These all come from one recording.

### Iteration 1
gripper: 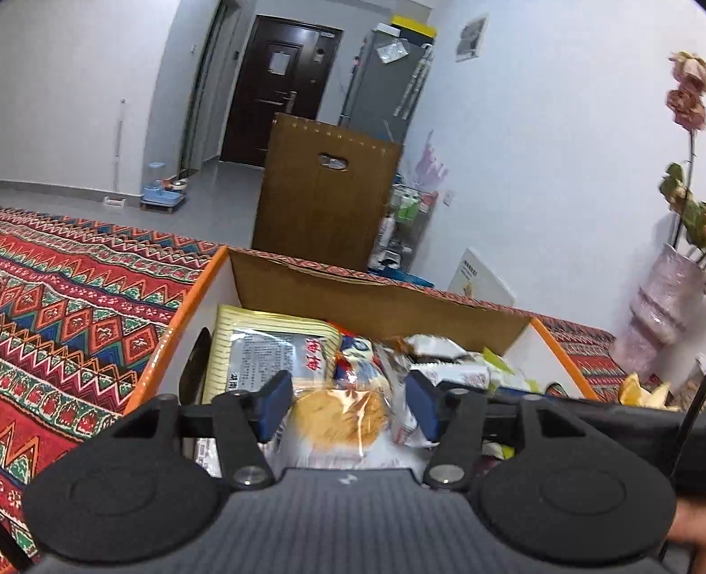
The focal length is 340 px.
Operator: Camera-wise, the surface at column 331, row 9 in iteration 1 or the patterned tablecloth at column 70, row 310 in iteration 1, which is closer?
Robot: The patterned tablecloth at column 70, row 310 in iteration 1.

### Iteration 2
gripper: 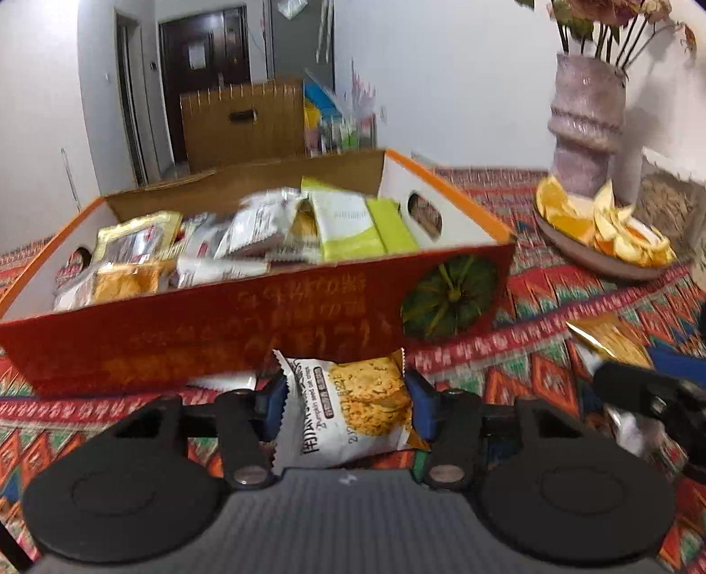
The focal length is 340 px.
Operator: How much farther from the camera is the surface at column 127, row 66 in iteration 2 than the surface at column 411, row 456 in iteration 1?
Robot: 2154 mm.
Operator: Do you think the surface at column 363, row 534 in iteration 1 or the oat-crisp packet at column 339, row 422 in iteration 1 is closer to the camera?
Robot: The surface at column 363, row 534 in iteration 1.
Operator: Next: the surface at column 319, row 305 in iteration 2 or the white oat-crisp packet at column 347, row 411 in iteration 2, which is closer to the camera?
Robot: The white oat-crisp packet at column 347, row 411 in iteration 2.
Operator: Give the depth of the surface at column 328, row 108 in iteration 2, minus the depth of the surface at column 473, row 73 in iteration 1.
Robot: 595 mm.
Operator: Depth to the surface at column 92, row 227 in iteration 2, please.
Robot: Roughly 256 mm.
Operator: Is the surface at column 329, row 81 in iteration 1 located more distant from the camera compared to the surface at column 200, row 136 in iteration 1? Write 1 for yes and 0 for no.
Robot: 1
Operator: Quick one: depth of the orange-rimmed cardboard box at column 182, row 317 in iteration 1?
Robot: Roughly 177 mm.
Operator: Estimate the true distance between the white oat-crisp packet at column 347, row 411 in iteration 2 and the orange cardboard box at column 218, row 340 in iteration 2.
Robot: Roughly 75 mm.
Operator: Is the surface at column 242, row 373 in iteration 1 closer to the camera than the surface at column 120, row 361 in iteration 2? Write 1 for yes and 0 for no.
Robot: 0
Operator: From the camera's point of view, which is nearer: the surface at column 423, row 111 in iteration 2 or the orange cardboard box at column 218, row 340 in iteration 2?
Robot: The orange cardboard box at column 218, row 340 in iteration 2.
